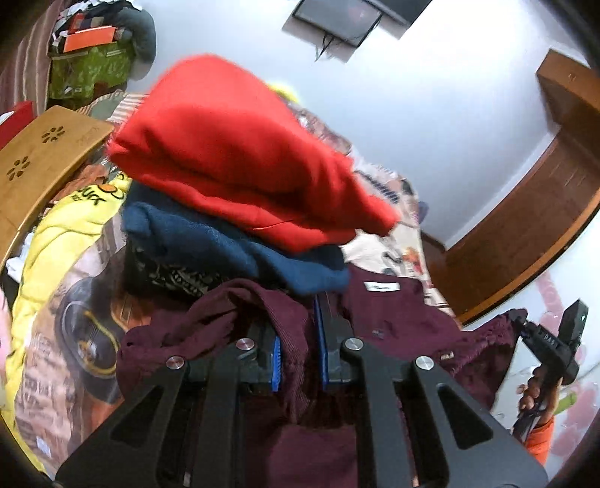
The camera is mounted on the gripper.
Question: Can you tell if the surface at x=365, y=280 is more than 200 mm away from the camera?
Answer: yes

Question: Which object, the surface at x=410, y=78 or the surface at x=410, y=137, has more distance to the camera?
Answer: the surface at x=410, y=137

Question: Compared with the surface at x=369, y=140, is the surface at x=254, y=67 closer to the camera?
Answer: yes

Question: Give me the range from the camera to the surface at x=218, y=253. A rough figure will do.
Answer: roughly 166 mm

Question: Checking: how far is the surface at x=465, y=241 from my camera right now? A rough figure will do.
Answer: roughly 1912 mm

